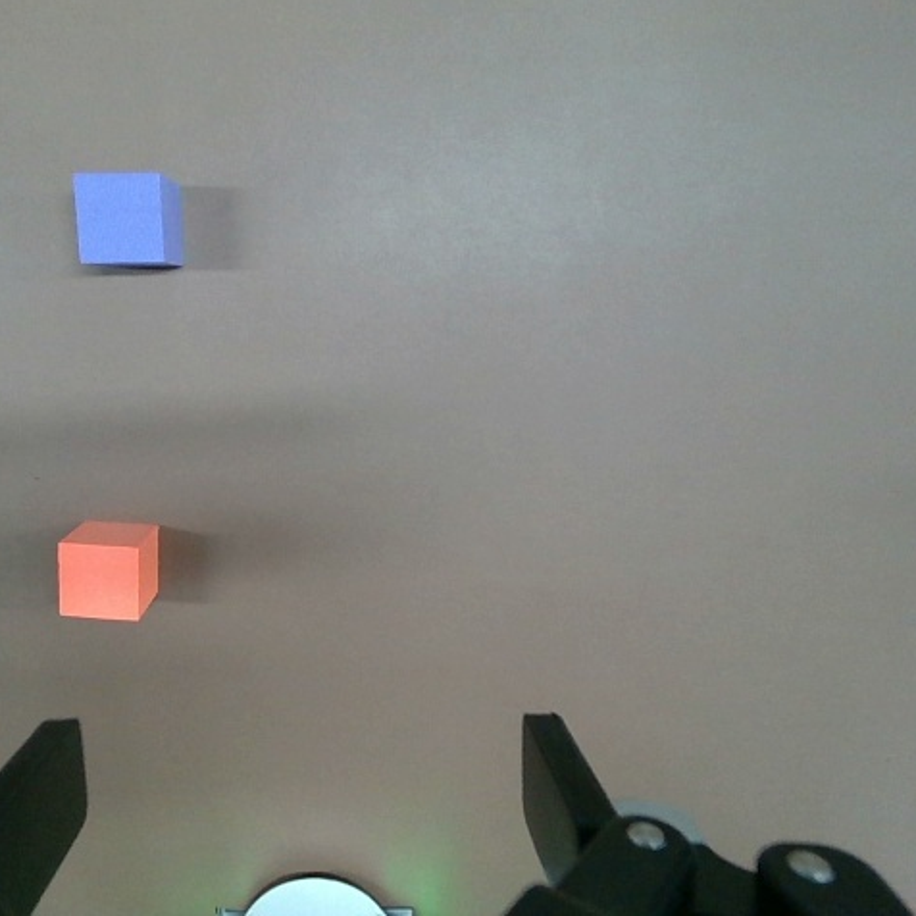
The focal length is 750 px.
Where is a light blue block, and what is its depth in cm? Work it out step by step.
Position in the image: (127, 212)
Edges: (77, 219), (181, 219)
Apparent size = 181 - 77 = 104 px
Physical size: about 7.2 cm
Distance from the camera = focal length * physical size / apparent size = 750 * 7.2 / 104 = 51.9 cm
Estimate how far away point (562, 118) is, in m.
0.548
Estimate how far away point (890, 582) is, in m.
0.629
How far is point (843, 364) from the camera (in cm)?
58.8
